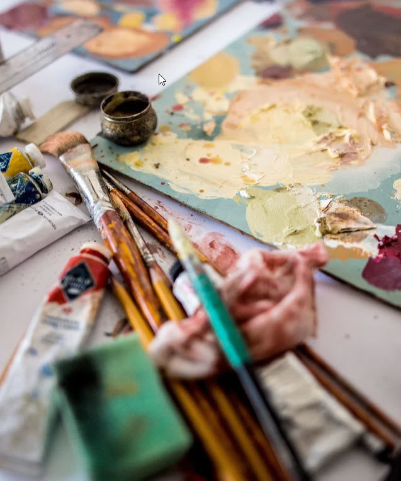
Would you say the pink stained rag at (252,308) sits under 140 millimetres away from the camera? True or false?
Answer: false
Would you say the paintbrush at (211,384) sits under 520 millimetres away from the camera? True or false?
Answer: true
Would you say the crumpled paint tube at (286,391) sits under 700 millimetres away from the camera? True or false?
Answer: true
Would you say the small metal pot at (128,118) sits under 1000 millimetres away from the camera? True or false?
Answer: true
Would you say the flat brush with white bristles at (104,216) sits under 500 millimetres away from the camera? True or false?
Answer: true
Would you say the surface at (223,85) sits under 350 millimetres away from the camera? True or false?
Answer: false
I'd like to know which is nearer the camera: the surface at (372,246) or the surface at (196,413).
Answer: the surface at (196,413)
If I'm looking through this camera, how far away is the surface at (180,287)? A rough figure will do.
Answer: 367 millimetres
